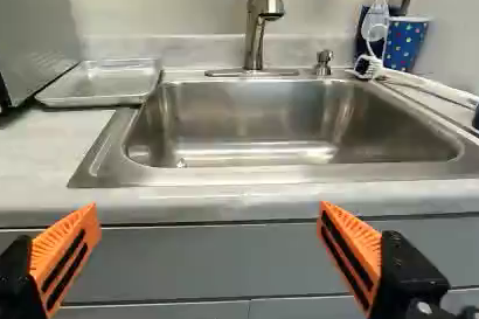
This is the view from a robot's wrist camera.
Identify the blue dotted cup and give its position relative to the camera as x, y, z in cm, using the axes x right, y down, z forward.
[48.4, -26.7, 66.7]
